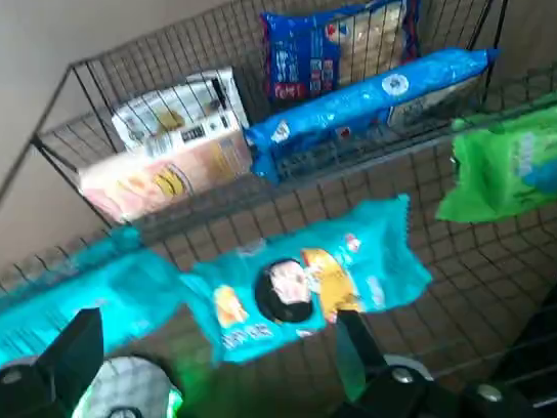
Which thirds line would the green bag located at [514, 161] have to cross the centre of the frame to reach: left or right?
left
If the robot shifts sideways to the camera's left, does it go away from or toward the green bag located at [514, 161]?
away from
